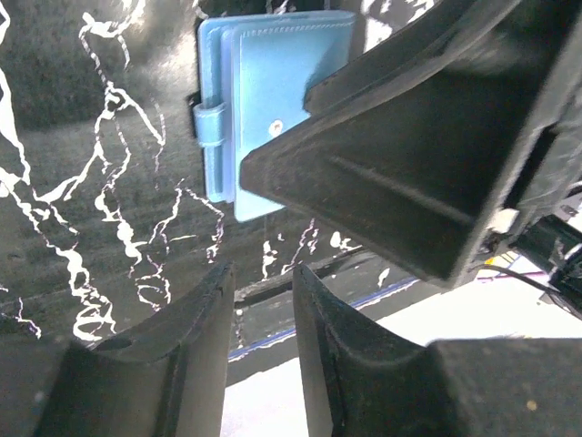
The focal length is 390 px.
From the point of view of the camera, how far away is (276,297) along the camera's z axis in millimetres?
354

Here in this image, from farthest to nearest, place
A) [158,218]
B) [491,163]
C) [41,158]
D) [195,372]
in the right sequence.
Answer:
[158,218]
[41,158]
[491,163]
[195,372]

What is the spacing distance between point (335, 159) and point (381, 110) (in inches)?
0.82

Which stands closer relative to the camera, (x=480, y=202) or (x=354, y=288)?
(x=480, y=202)

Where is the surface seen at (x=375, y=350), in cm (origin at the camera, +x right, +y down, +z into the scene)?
(1.5, 2.3, 6.9)

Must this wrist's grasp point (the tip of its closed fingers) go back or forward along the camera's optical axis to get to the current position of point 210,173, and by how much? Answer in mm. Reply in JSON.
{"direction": "forward", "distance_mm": 75}

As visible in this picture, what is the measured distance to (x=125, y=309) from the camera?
26.8 centimetres

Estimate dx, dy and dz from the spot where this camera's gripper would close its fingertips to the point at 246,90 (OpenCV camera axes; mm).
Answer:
(-10, -82, 44)

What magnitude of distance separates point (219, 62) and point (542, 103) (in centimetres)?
14.4

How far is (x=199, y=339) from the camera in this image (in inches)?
3.22

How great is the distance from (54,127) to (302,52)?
4.91 inches

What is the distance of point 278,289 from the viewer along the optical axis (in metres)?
0.35

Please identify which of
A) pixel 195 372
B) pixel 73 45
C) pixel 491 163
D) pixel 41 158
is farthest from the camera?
pixel 41 158

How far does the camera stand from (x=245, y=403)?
45.4 centimetres

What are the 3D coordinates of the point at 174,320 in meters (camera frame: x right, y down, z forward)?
(-0.026, 0.023, 0.086)

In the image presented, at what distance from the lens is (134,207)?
0.22 m

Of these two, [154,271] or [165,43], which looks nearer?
[165,43]

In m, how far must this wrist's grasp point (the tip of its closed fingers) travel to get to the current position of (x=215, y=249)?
0.13

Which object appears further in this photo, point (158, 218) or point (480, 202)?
point (158, 218)

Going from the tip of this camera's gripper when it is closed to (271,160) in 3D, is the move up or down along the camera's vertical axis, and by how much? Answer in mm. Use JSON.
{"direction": "up", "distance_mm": 38}

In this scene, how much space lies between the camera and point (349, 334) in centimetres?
8.0

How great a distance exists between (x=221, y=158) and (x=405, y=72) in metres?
0.14

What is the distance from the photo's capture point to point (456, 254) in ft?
0.36

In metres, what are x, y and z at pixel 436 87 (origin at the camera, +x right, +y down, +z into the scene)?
(0.037, -0.033, 0.102)

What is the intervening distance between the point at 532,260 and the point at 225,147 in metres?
0.45

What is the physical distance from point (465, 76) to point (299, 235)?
22.3cm

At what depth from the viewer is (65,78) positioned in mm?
165
